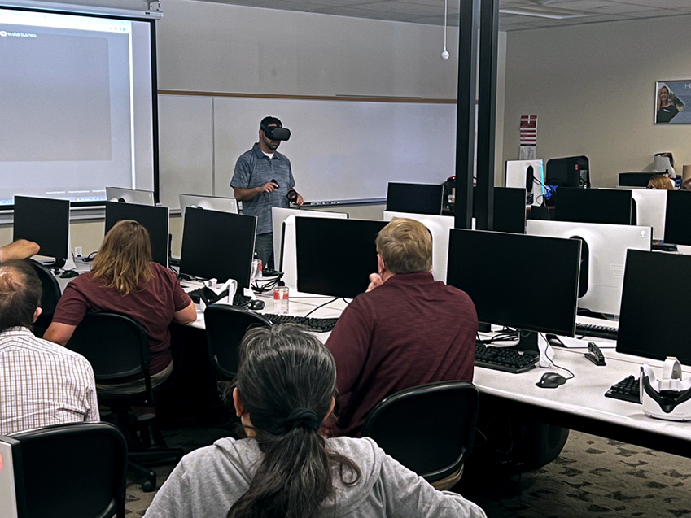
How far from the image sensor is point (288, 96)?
8116 millimetres

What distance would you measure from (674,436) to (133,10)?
5.32 m

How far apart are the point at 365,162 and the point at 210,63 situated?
1880 millimetres

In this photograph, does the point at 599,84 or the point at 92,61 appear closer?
the point at 92,61

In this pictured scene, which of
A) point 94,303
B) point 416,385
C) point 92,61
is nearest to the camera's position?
point 416,385

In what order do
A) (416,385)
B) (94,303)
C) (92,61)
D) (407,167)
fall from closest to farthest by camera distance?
(416,385) → (94,303) → (92,61) → (407,167)

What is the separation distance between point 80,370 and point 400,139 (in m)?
6.99

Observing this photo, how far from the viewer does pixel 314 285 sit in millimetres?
4271

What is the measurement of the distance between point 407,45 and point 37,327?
515cm

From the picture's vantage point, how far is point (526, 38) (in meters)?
10.1

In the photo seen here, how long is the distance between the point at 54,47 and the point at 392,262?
14.4 ft

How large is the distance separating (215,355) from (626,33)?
6847 mm

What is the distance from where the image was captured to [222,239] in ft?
15.0

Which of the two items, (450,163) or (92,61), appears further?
(450,163)

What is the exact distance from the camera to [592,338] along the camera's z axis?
3.79 meters

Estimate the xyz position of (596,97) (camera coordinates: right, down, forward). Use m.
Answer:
(2.37, -1.53, 9.60)

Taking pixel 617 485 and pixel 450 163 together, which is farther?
pixel 450 163

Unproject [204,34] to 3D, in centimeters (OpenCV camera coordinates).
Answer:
(-105, -167, 747)

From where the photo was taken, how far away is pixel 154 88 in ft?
23.0

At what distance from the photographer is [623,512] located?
363cm

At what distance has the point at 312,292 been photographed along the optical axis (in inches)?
169

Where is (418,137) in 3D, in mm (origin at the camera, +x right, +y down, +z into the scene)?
(674, -1127, 9333)

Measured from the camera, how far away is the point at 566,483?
396cm
